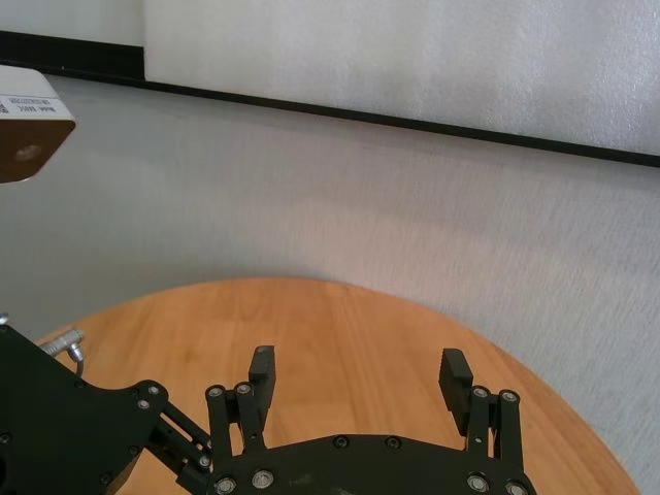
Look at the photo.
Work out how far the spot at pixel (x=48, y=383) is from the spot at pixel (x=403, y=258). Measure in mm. 451
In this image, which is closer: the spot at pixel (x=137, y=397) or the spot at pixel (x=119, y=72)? spot at pixel (x=137, y=397)
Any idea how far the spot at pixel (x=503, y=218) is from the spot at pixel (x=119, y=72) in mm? 578
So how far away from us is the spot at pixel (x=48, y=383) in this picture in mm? 183
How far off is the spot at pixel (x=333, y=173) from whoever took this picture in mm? 559
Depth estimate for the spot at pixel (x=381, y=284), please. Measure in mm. 595
